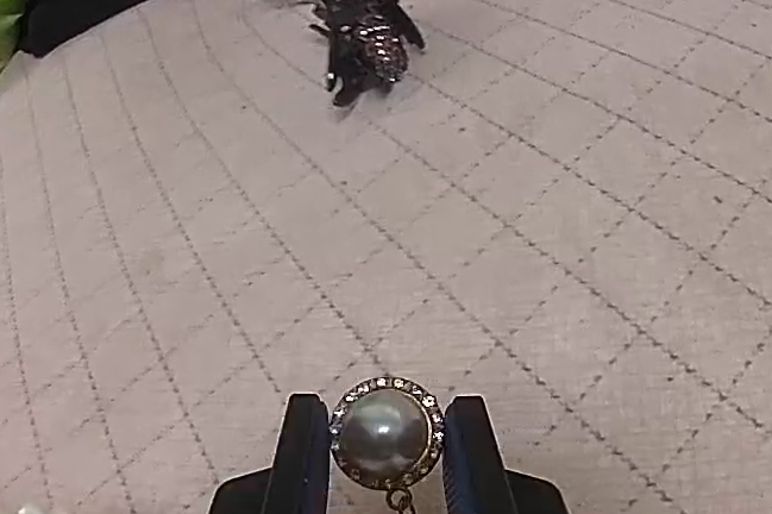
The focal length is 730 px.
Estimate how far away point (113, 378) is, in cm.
28.8
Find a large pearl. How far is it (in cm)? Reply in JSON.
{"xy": [380, 445], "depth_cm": 12.1}
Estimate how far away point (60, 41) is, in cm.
56.1
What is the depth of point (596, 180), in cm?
26.6
